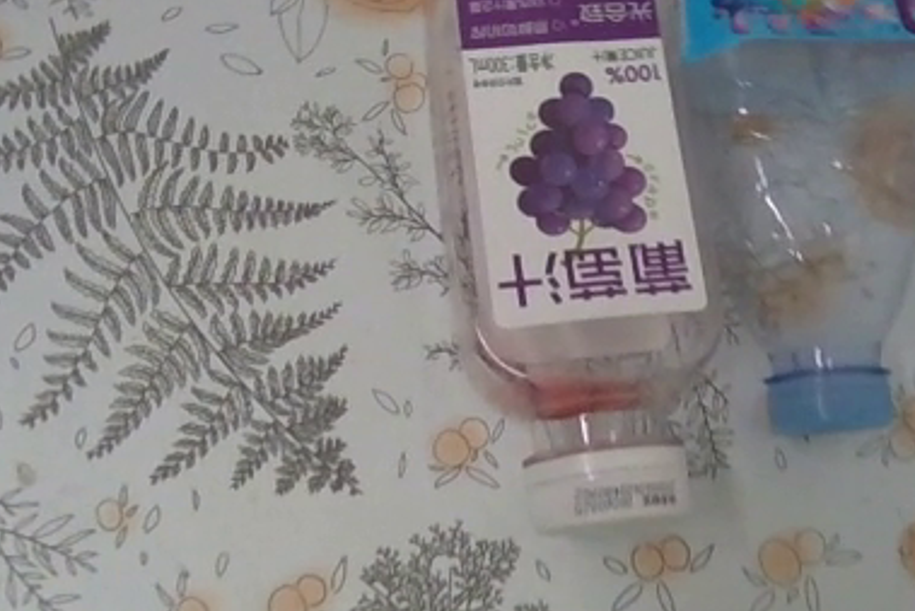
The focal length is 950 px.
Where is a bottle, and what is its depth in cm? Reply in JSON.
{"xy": [580, 259], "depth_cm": 23.1}
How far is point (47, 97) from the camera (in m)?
0.271
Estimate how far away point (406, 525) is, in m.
0.255
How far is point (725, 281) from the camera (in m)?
0.264
